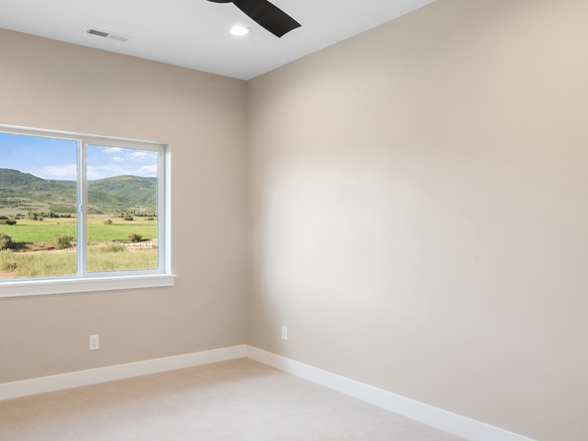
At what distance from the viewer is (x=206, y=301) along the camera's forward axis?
4.50 metres

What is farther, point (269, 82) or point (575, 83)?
point (269, 82)

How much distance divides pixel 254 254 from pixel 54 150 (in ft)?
6.34

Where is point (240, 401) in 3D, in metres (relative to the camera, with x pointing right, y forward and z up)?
(-0.39, 3.50, -1.29)

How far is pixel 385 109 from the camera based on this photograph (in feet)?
11.8

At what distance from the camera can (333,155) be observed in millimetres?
3954

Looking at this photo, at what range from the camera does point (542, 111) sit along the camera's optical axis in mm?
2792

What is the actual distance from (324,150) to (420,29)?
1.09 meters

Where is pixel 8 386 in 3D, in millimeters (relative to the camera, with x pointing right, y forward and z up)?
(-2049, 3394, -1187)

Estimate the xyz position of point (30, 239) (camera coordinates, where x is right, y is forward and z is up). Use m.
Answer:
(-2.02, 3.71, -0.14)

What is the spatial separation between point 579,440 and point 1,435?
316cm

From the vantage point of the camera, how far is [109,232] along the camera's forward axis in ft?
13.6

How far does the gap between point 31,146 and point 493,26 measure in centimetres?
325

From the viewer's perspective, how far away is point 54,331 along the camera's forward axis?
11.9 ft

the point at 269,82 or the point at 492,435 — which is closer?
the point at 492,435

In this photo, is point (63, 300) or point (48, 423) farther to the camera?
point (63, 300)

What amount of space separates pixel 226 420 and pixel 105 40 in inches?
113

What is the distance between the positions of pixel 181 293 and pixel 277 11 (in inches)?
103

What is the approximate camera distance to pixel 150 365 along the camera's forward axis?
161 inches

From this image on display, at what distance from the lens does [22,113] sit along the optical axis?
3551 mm

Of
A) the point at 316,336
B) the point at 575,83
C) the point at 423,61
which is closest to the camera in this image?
the point at 575,83

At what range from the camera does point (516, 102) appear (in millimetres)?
2901

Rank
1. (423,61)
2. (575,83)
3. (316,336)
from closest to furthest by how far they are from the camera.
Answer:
(575,83), (423,61), (316,336)
